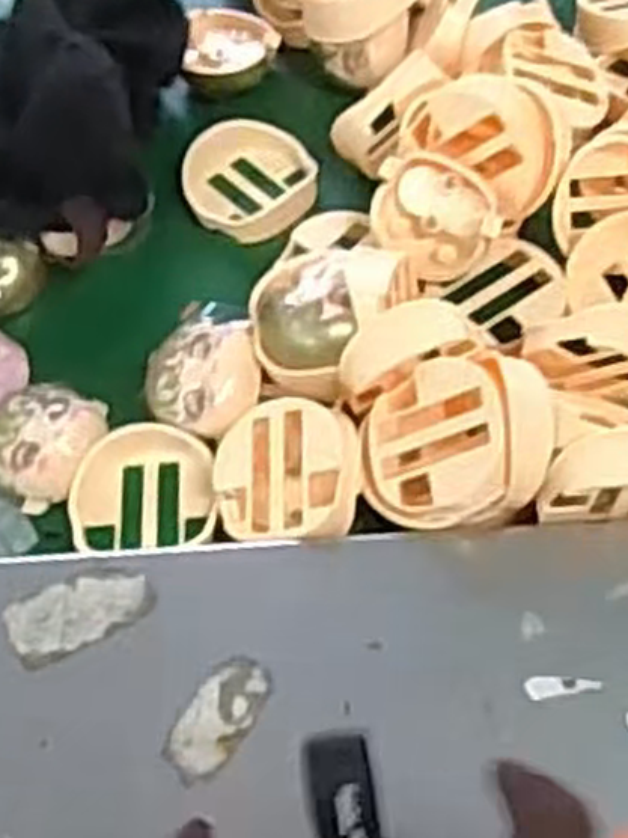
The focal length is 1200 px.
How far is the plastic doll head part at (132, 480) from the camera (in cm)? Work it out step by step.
Edges: (66, 503), (217, 503)
Physical size ~ 5.7 cm
Apparent size = 217 - 66 = 151 px
Depth = focal length * physical size / apparent size = 1200 * 5.7 / 151 = 45.3 cm
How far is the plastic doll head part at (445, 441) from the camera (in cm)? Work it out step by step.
Edges: (362, 441), (555, 441)
Physical size ~ 6.7 cm
Apparent size = 555 - 362 = 193 px
Depth = focal length * physical size / apparent size = 1200 * 6.7 / 193 = 41.7 cm
